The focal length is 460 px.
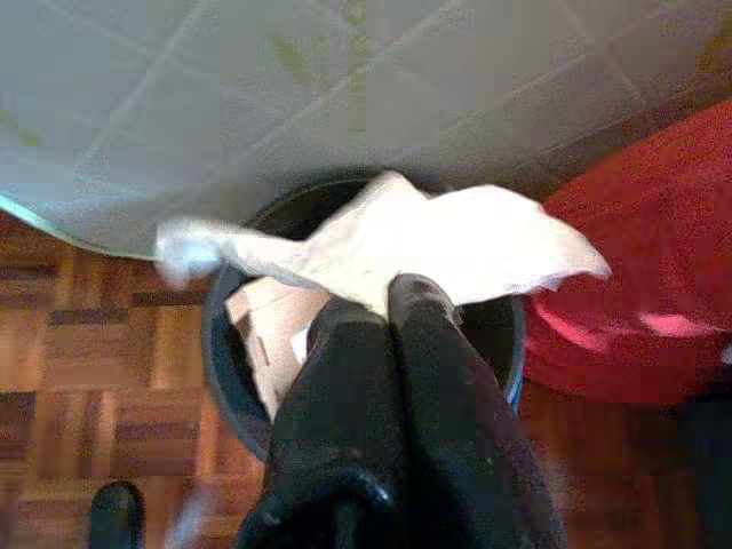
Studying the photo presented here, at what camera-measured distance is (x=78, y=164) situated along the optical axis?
0.434 meters

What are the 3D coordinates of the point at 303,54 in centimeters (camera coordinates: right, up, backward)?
(-4.0, 14.2, -30.0)

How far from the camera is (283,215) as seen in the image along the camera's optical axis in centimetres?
48.2

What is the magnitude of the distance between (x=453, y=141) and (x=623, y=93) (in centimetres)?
13.9

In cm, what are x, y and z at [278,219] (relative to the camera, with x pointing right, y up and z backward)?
(-9.0, 5.4, -48.0)

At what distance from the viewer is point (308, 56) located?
0.302m

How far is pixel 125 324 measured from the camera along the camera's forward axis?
74.2cm

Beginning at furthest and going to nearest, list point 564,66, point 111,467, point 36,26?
point 111,467
point 564,66
point 36,26

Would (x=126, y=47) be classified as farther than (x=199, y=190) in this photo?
No

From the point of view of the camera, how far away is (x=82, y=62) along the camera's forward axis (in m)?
0.297

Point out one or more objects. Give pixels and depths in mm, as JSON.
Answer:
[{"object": "black bin", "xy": [246, 378], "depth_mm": 473}]

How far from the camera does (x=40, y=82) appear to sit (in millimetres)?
317

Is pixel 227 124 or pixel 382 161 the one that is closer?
pixel 227 124

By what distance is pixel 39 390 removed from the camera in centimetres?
72.1

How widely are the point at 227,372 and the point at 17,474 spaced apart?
502 millimetres

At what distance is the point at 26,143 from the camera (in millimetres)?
396

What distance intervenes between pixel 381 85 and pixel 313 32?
0.070 m

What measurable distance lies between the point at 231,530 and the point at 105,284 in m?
0.433
